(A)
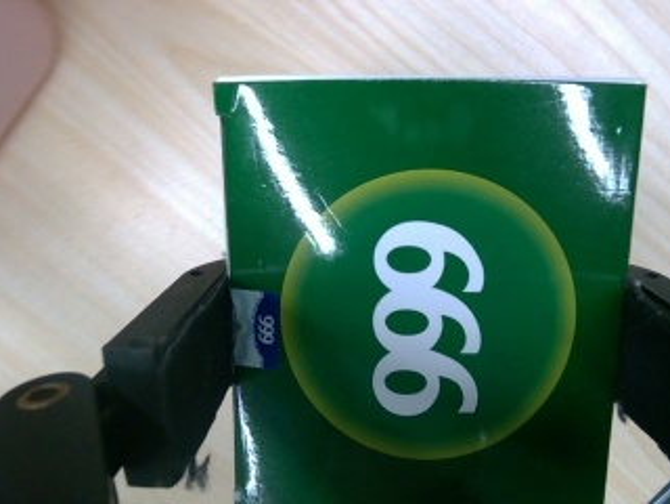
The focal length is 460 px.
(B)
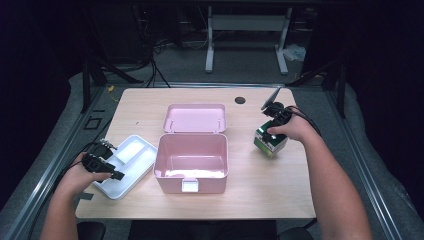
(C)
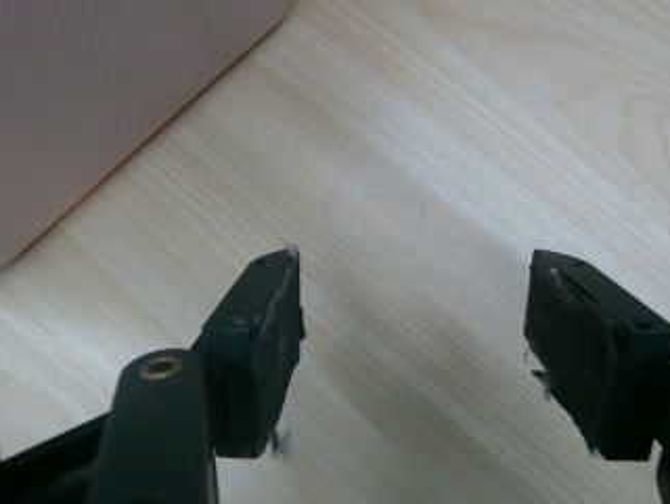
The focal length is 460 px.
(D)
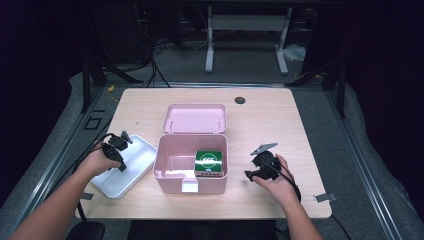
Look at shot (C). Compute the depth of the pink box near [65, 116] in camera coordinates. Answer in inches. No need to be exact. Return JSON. {"estimate_in": 5}
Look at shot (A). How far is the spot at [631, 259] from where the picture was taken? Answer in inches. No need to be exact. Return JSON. {"estimate_in": 7}
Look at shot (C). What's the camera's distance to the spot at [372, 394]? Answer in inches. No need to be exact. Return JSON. {"estimate_in": 5}
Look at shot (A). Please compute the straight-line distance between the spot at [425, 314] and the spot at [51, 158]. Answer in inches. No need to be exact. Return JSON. {"estimate_in": 8}
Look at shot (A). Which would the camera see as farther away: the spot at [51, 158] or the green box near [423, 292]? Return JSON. {"estimate": "spot at [51, 158]"}
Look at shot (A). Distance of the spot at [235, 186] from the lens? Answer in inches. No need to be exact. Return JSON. {"estimate_in": 3}
